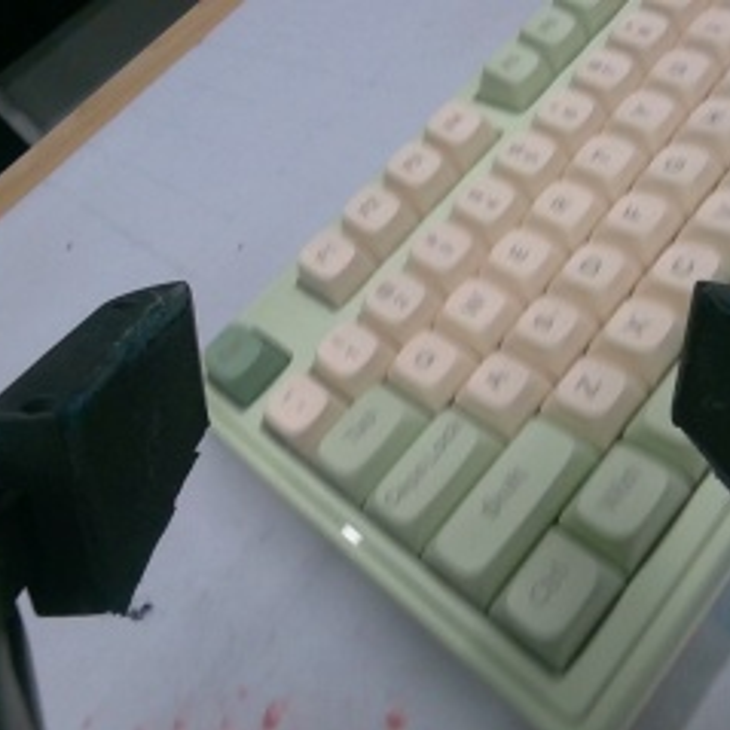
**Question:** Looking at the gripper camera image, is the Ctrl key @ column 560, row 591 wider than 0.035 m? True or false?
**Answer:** False

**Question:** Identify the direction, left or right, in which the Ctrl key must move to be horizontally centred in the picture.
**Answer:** Left

